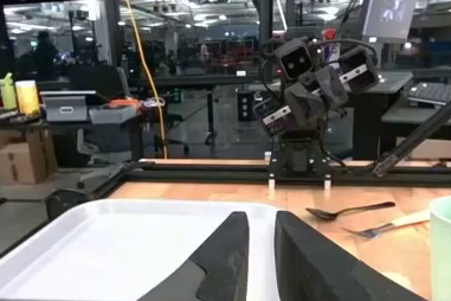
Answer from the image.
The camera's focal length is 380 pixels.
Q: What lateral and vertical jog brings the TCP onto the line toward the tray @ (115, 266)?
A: left by 14.9 centimetres; down by 23.2 centimetres
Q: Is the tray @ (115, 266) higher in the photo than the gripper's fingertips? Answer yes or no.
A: no
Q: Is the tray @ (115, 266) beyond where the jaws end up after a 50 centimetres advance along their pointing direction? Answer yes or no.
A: no
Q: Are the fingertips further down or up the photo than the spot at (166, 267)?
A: up
